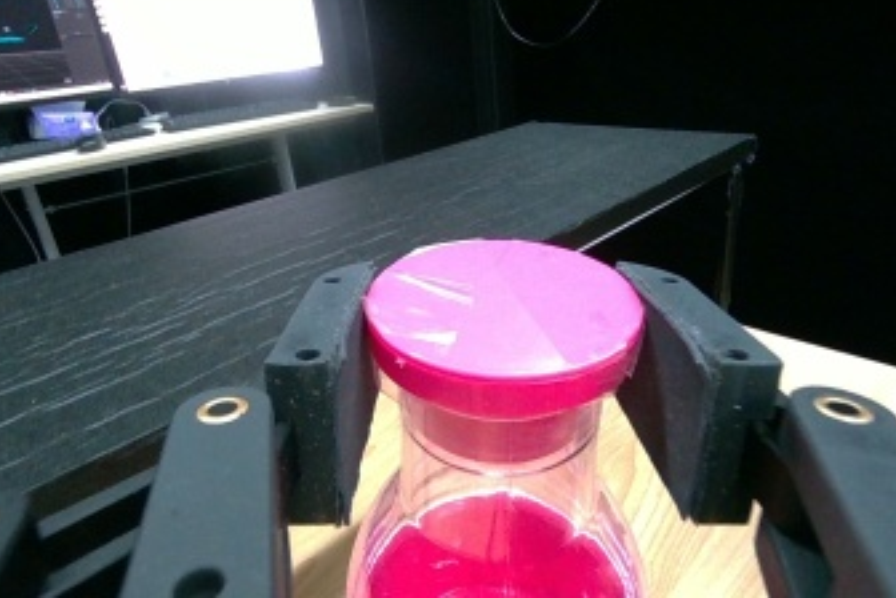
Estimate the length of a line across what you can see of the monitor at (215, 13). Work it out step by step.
Physical size ~ 60.7 cm
Edges: (102, 27), (314, 1)
Apparent size = sqrt((314 - 102)**2 + (27 - 1)**2) = 214 px
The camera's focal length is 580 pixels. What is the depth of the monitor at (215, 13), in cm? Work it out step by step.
Distance = focal length * physical size / apparent size = 580 * 60.7 / 214 = 164.5 cm
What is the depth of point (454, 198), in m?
0.34
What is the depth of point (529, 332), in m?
0.08
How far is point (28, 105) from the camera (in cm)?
149.6
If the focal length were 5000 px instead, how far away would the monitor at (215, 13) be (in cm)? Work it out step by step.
Distance = focal length * physical size / apparent size = 5000 * 60.7 / 214 = 1418.2 cm
